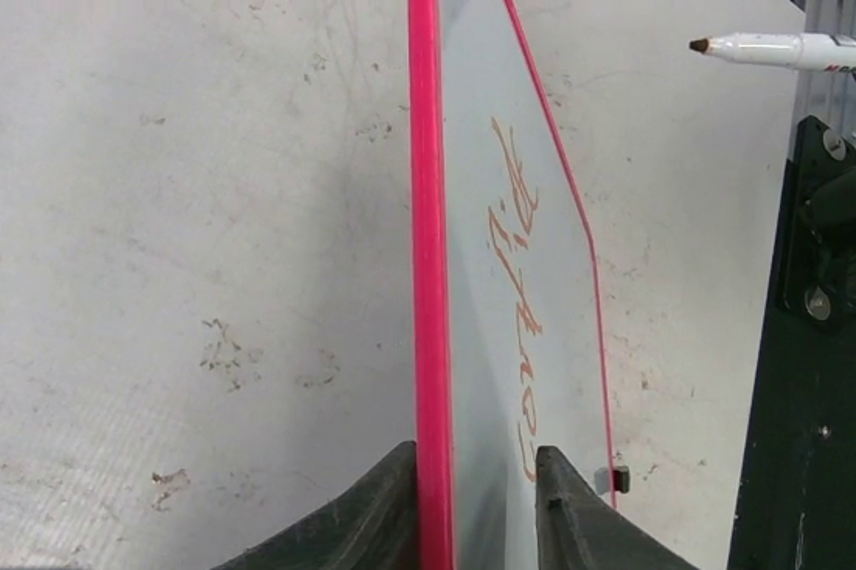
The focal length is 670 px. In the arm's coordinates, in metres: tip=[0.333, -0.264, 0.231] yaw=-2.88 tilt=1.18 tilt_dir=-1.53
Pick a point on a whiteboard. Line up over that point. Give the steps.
Whiteboard: at (428, 233)
Where the gripper would land: (481, 457)
Error right in the image ≈ -0.023 m
Error up in the image ≈ 0.037 m
Image right, in the arm's axes = (cos(yaw), sin(yaw)) = (cos(-2.88), sin(-2.88)) = (-0.966, -0.259)
Image up, in the arm's axes = (-sin(yaw), cos(yaw)) = (0.259, -0.966)
Move = error right · image right + error up · image up = -0.023 · (-0.966, -0.259) + 0.037 · (0.259, -0.966) = (0.032, -0.030) m
New position = tip + move = (0.333, -0.264) + (0.032, -0.030) = (0.365, -0.294) m
Distance to move = √(0.032² + (-0.030)²) = 0.044 m
Lined up before the move (within 0.02 m)? 0.044 ≥ 0.02, so no
